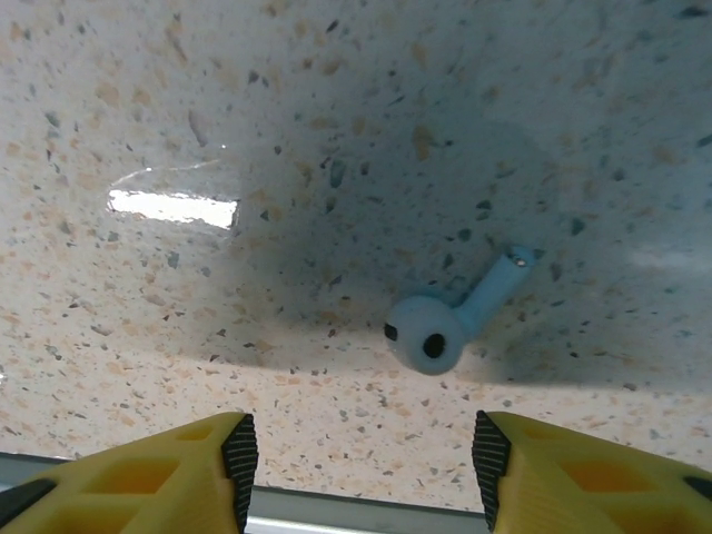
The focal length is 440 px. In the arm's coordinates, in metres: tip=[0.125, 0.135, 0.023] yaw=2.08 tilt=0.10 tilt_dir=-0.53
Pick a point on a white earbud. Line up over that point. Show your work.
White earbud: at (436, 333)
Spot straight below the gripper: (369, 382)
Gap right in the picture ≈ 0.014 m
Gap up in the picture ≈ 0.021 m
Picture right, in the arm's axes = (cos(yaw), sin(yaw)) = (cos(2.08), sin(2.08)) = (-0.487, 0.873)
Picture up, in the arm's axes = (-sin(yaw), cos(yaw)) = (-0.873, -0.487)
Move = gap right * picture right + gap up * picture up = 0.014 * (-0.487, 0.873) + 0.021 * (-0.873, -0.487) = (-0.025, 0.002) m
Target = tip + move = (0.125, 0.135) + (-0.025, 0.002) = (0.100, 0.137) m
Length of the move = sqrt((-0.025)^2 + 0.002^2) = 0.025 m
Lined up to begin with (within 0.02 m)? 0.025 >= 0.02, so no
